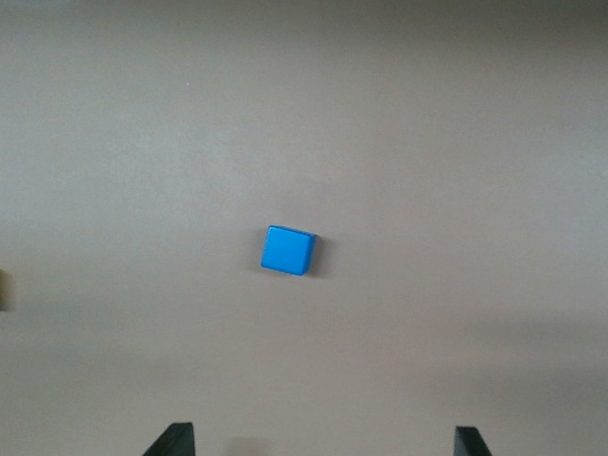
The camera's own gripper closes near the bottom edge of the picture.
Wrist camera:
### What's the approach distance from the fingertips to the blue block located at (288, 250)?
About 35.4cm along the axis.

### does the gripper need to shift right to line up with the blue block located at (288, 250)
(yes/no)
No.

